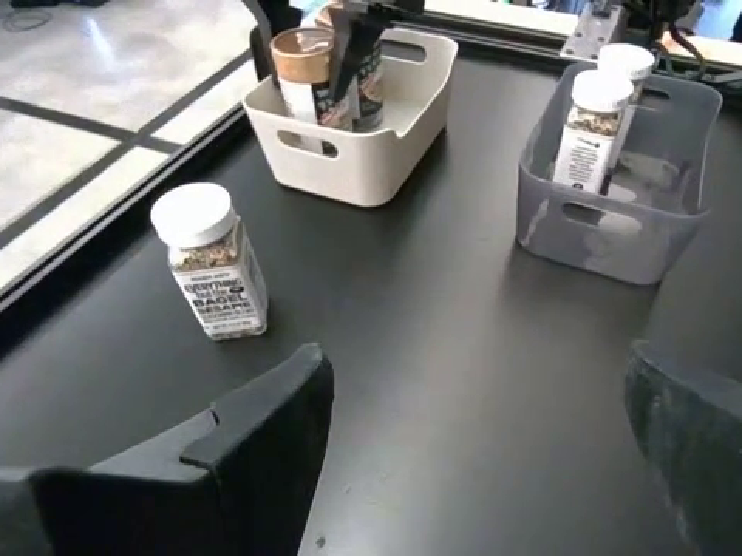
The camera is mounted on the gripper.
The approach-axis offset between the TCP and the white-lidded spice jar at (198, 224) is 184 millimeters.
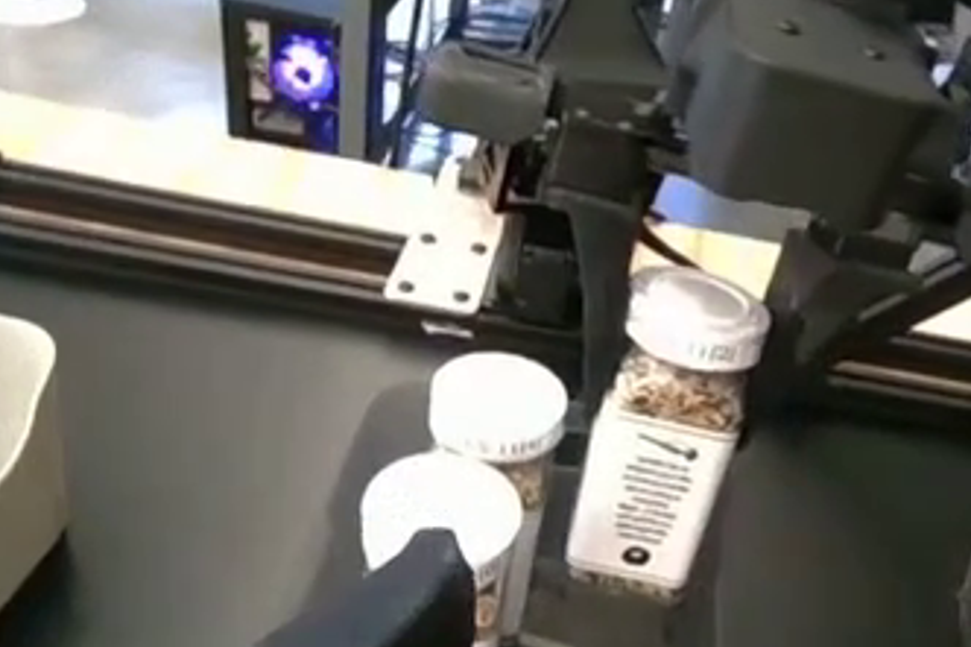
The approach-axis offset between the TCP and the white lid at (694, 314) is 181 millimeters.
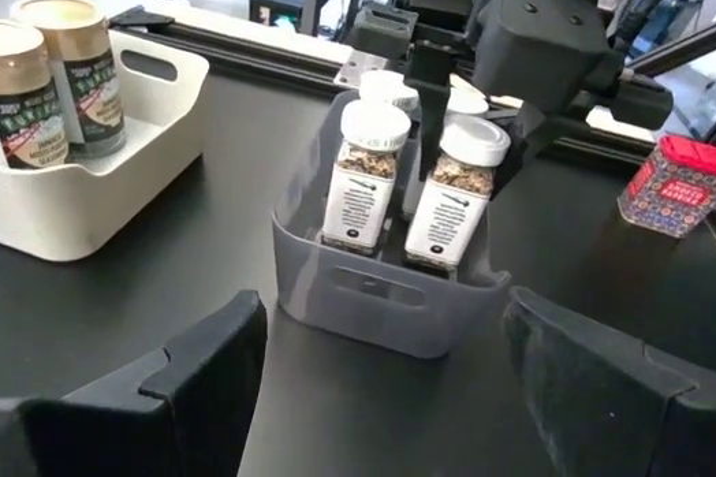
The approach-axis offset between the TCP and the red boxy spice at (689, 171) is 303 millimeters.
